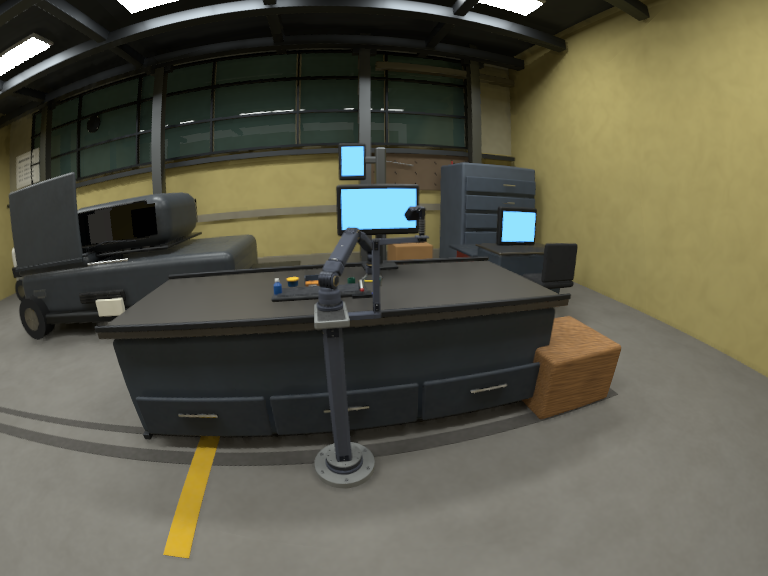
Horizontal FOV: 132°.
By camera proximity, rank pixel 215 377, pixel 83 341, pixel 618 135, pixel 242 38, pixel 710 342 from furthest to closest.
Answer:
pixel 242 38, pixel 618 135, pixel 83 341, pixel 710 342, pixel 215 377

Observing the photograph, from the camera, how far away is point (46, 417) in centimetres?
167.2

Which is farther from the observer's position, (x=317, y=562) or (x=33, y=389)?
(x=33, y=389)

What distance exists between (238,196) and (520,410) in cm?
650.0

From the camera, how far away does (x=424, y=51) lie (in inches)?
220.73

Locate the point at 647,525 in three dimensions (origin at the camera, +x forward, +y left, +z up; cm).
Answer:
(106.7, -142.6, -128.5)

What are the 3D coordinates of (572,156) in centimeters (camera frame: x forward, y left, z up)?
(523.3, -353.4, 246.5)

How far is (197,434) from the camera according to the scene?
1773mm

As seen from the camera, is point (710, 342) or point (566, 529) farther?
point (710, 342)

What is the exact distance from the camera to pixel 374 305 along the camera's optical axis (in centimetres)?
159.2

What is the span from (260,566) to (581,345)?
2.469 metres

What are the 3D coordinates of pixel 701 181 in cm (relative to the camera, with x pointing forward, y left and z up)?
(273.5, -407.2, 136.6)

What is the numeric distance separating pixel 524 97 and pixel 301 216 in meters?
5.739

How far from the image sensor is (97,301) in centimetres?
308.0

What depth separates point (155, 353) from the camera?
5.452 ft

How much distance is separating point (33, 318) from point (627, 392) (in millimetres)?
7159

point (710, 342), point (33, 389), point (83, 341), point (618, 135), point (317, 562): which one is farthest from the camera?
point (618, 135)

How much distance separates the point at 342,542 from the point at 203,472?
3.192 feet

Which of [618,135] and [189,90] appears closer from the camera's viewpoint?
[618,135]

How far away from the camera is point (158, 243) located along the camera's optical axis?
3.529 m

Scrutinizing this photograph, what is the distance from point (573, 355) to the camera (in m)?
2.036

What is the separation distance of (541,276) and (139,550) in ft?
15.910

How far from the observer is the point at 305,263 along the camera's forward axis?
6957 millimetres
